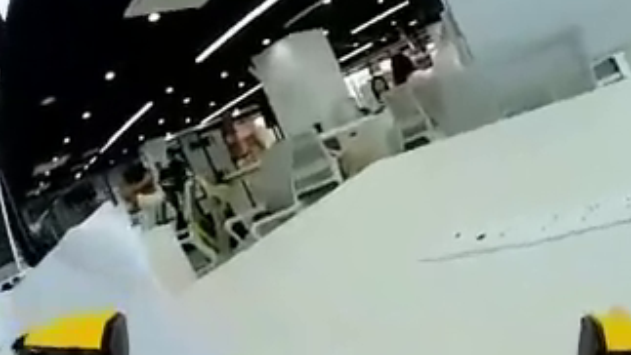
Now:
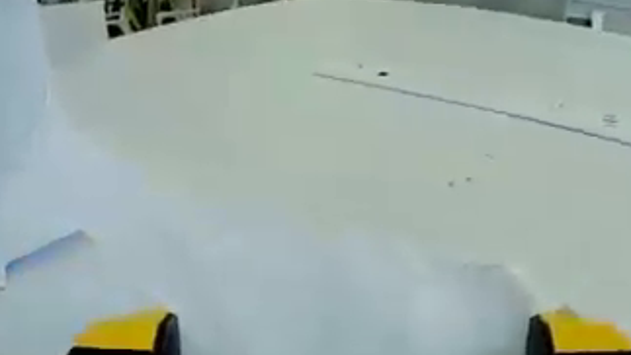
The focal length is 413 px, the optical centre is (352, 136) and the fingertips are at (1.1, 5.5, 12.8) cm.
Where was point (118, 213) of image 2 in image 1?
out of view
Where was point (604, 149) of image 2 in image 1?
out of view
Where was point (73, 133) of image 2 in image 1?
out of view
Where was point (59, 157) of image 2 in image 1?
out of view
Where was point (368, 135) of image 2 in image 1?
[498, 304]
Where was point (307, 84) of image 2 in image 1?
[418, 273]
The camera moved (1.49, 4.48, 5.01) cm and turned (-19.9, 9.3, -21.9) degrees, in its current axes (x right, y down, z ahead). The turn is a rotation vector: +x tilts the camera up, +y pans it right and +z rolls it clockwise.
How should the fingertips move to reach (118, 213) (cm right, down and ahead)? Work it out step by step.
Same point in image 1: out of view, so can't triangulate
Depth by eye ≈ 17.6 cm
Right of the camera ≈ -11.5 cm
Down from the camera ≈ 3.8 cm
Offset = (right, down, depth) - fingertips = (-11.5, 3.8, 17.6) - (1.1, 5.5, 12.8) = (-12.6, -1.7, 4.8) cm
Between the fingers? no
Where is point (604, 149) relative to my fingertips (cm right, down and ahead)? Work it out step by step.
Same point in image 1: out of view, so can't triangulate
Depth by eye ≈ 23.5 cm
Right of the camera ≈ 16.6 cm
Down from the camera ≈ 0.8 cm
Offset = (right, down, depth) - fingertips = (16.6, 0.8, 23.5) - (1.1, 5.5, 12.8) = (15.5, -4.7, 10.7) cm
Between the fingers? no
